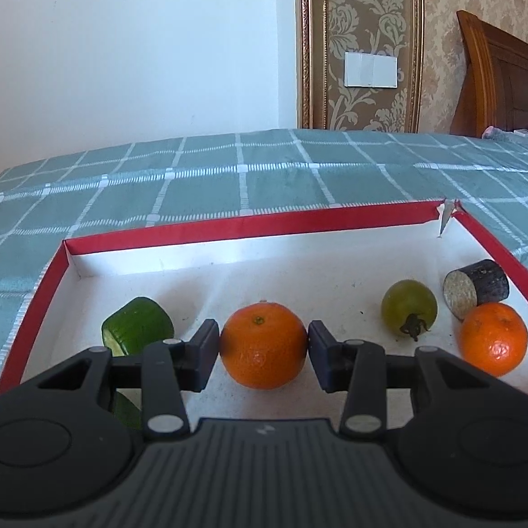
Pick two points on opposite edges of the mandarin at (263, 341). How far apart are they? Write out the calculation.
Real span ≈ 4.0 cm
Endpoints: (262, 390), (265, 301)
Span in the image = √((265 − 262)² + (390 − 301)²) = 89 px
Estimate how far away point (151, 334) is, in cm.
15.9
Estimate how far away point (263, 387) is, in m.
0.138
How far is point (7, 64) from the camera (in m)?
0.495
